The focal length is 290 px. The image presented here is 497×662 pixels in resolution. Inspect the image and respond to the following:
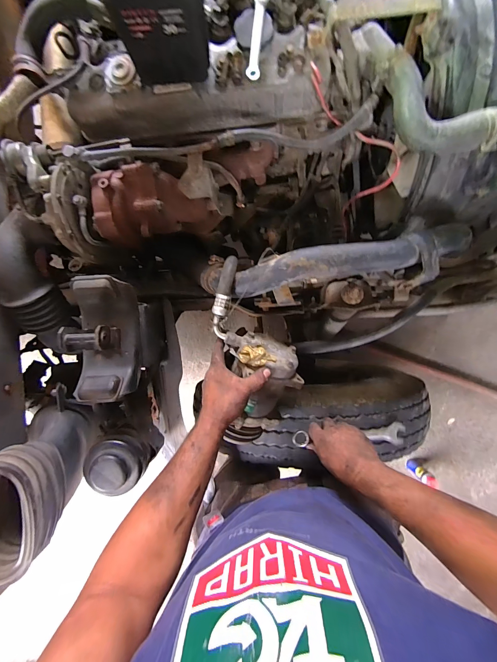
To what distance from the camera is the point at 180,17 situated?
355mm

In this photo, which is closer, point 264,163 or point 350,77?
point 350,77

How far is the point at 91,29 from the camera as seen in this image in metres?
0.47

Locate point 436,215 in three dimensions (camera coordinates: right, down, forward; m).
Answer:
(0.388, -0.238, 0.604)

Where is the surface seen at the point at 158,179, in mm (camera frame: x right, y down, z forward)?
(-150, -251, 486)

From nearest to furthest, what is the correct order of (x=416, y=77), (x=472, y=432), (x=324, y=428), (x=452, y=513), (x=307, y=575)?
(x=307, y=575) → (x=452, y=513) → (x=416, y=77) → (x=324, y=428) → (x=472, y=432)

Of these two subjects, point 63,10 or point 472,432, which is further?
point 472,432

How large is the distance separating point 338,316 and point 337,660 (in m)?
0.51

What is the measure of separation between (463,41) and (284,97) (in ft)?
0.89

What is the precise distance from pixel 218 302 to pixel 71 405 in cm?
41.8

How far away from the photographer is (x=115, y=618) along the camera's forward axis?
0.29 meters

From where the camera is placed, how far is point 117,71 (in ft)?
1.48

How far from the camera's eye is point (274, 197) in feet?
2.27

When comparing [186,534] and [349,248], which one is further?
[349,248]

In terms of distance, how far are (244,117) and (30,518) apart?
0.70 m

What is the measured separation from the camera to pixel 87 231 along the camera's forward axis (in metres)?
0.50

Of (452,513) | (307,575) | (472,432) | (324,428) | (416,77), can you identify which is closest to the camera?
(307,575)

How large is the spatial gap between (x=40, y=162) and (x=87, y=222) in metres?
0.11

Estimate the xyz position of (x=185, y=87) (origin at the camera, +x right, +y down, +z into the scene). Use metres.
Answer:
(-0.099, -0.382, 0.460)

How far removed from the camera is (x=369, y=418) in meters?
0.64

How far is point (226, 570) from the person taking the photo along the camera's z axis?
0.915 ft

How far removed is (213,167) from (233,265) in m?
0.17

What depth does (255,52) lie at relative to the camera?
42.9 cm
